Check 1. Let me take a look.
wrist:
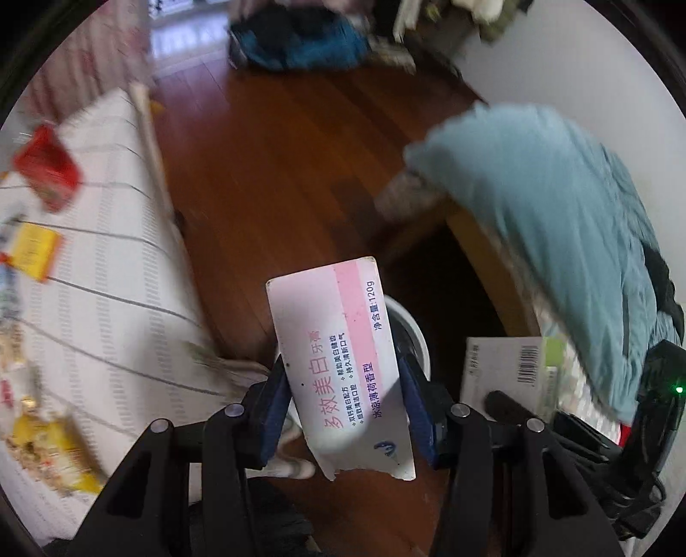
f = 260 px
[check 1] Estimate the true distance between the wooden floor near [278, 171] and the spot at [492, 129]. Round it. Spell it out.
sixty-four centimetres

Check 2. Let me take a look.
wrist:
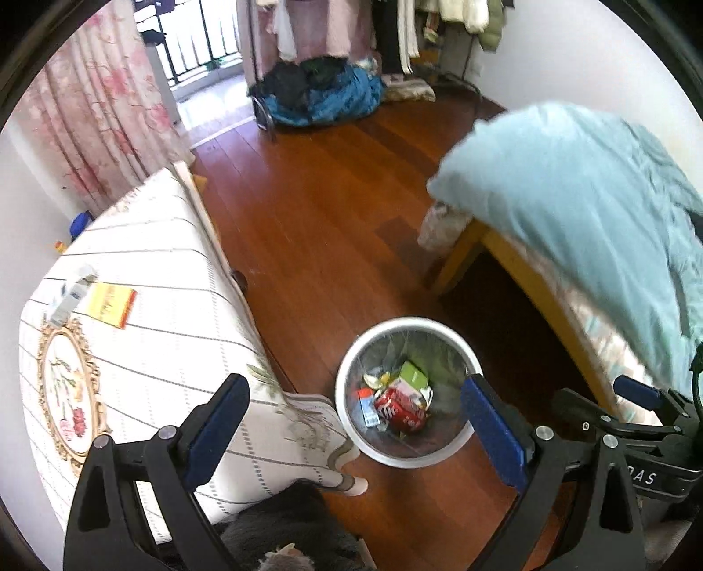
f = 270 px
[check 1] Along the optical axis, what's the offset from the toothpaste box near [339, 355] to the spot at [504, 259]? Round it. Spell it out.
twenty-two centimetres

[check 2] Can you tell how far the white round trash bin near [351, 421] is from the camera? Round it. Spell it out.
thirty-nine centimetres

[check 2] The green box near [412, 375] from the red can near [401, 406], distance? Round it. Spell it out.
eight centimetres

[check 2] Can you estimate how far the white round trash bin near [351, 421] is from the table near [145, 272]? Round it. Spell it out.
thirty-eight centimetres

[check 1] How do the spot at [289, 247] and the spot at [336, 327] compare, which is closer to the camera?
the spot at [336, 327]

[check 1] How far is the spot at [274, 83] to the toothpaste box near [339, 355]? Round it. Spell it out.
one hundred twenty-two centimetres

